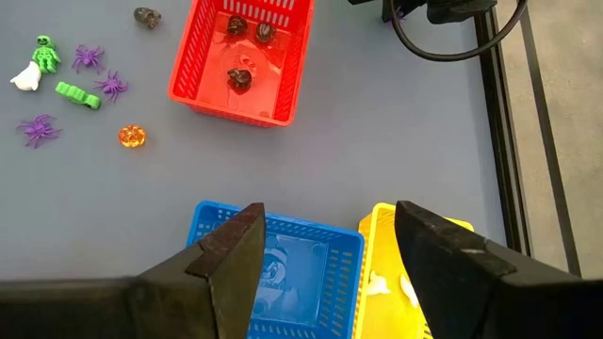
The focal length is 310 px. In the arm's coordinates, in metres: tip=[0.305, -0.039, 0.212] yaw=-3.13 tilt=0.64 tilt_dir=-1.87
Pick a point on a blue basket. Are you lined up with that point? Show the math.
Blue basket: pixel (284, 254)
Where the gripper would land if it went straight down: (263, 235)
Offset right in the picture ≈ 0.022 m
Offset up in the picture ≈ -0.018 m
Picture right, in the arm's axes = (cos(yaw), sin(yaw)) = (cos(-3.13), sin(-3.13)) = (-1.000, -0.012)
Picture up, in the arm's axes = (-sin(yaw), cos(yaw)) = (0.012, -1.000)
Move = offset right * picture right + offset up * picture up = 0.022 * (-1.000, -0.012) + (-0.018) * (0.012, -1.000) = (-0.022, 0.018) m
Goal = tip + move = (0.305, -0.039) + (-0.022, 0.018) = (0.283, -0.021) m
Length of the move = sqrt((-0.022)^2 + 0.018^2) = 0.028 m
Lined up (within 0.02 m)? 0.028 >= 0.02, so no
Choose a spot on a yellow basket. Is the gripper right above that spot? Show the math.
Yellow basket: pixel (396, 274)
Where the gripper would land if it went straight down: (263, 235)
Offset right in the picture ≈ 0.149 m
Offset up in the picture ≈ -0.042 m
Picture right, in the arm's axes = (cos(yaw), sin(yaw)) = (cos(-3.13), sin(-3.13)) = (-1.000, -0.012)
Picture up, in the arm's axes = (-sin(yaw), cos(yaw)) = (0.012, -1.000)
Move = offset right * picture right + offset up * picture up = 0.149 * (-1.000, -0.012) + (-0.042) * (0.012, -1.000) = (-0.150, 0.040) m
Goal = tip + move = (0.305, -0.039) + (-0.150, 0.040) = (0.155, 0.001) m
Length of the move = sqrt((-0.150)^2 + 0.040^2) = 0.155 m
Lined up (within 0.02 m)? 0.155 >= 0.02, so no
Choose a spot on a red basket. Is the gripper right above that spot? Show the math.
Red basket: pixel (240, 60)
Where the gripper would land if it went straight down: (263, 235)
Offset right in the picture ≈ -0.033 m
Offset up in the picture ≈ 0.191 m
Picture right, in the arm's axes = (cos(yaw), sin(yaw)) = (cos(-3.13), sin(-3.13)) = (-1.000, -0.012)
Picture up, in the arm's axes = (-sin(yaw), cos(yaw)) = (0.012, -1.000)
Move = offset right * picture right + offset up * picture up = -0.033 * (-1.000, -0.012) + 0.191 * (0.012, -1.000) = (0.035, -0.191) m
Goal = tip + move = (0.305, -0.039) + (0.035, -0.191) = (0.340, -0.230) m
Length of the move = sqrt(0.035^2 + (-0.191)^2) = 0.194 m
Lined up (within 0.02 m)? 0.194 >= 0.02, so no
